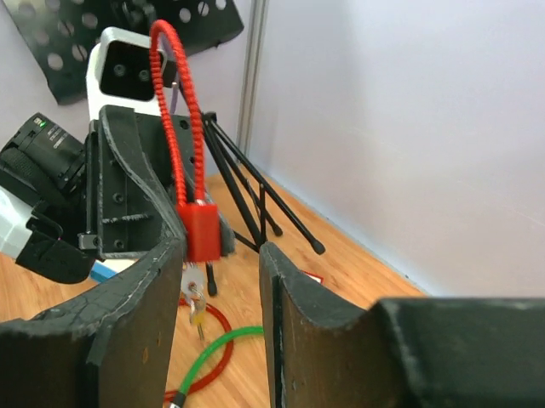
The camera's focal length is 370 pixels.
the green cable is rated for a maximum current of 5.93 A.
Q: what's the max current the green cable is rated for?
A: it's rated for 5.93 A.
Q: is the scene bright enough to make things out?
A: yeah, it's well lit and easy to make out, though a bit soft in the fine detail.
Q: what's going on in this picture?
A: a black and white robot arm is over a wooden surface with a red cable lock and keys hanging by it, some red and green cable below, thin black legs behind, and dark gripper fingers in the foreground.
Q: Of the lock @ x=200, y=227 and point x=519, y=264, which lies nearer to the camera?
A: The lock @ x=200, y=227.
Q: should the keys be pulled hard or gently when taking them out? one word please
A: gently
